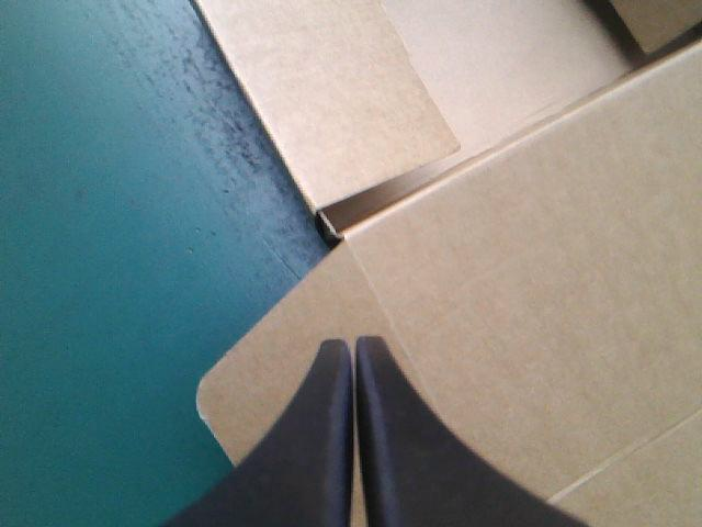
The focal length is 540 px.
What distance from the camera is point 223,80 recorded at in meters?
0.341

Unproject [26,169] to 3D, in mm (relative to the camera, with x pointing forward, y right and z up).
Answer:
(330, -192, 40)

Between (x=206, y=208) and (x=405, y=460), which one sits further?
(x=206, y=208)

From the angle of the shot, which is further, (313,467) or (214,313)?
(214,313)

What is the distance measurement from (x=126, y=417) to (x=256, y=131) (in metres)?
0.187

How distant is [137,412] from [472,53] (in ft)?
0.979

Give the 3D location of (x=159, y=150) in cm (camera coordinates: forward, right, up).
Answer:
(33.2, -11.4, 5.2)

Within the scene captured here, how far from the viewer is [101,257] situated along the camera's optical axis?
0.327 metres

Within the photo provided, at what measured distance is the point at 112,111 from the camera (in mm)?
335

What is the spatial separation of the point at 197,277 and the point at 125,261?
44 mm

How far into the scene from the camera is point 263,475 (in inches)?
2.73

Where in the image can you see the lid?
(527, 253)

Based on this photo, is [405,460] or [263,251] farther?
[263,251]

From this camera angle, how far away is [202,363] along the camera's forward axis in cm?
32.2

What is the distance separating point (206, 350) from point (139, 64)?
0.182m

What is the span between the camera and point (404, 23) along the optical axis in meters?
0.344

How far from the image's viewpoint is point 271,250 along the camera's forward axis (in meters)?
0.334

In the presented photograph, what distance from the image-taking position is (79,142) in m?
0.333
